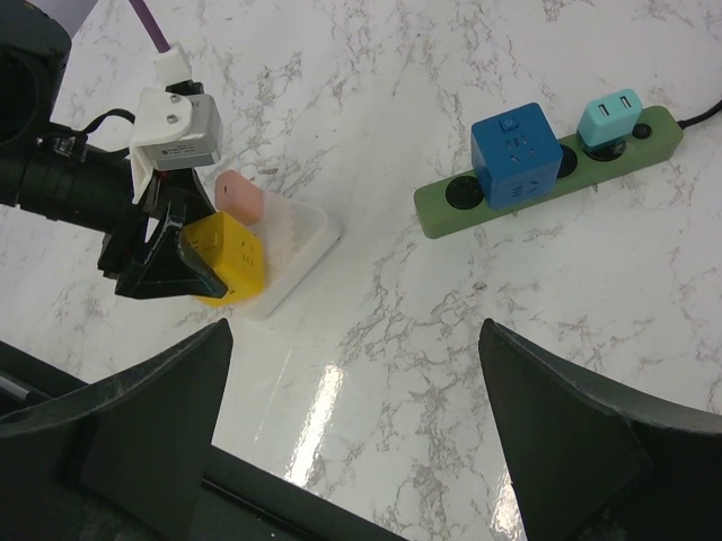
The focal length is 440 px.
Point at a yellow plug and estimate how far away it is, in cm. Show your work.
Position in the image: (231, 250)
Opposite edges: (217, 212), (236, 301)
Apparent size = √((236 - 217)² + (301 - 212)²) = 91 px
Physical size ≈ 8.1 cm
Distance from the camera = focal length · physical size / apparent size = 440 · 8.1 / 91 = 39.2 cm
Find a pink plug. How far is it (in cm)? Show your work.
Position in the image: (239, 197)
Opposite edges: (215, 184), (262, 211)
Apparent size = √((262 - 215)² + (211 - 184)²) = 54 px
Physical size ≈ 5.3 cm
Distance from the camera = focal length · physical size / apparent size = 440 · 5.3 / 54 = 43.2 cm
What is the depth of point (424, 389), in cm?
39.7
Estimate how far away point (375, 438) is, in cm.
39.2
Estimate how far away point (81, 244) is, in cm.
55.9
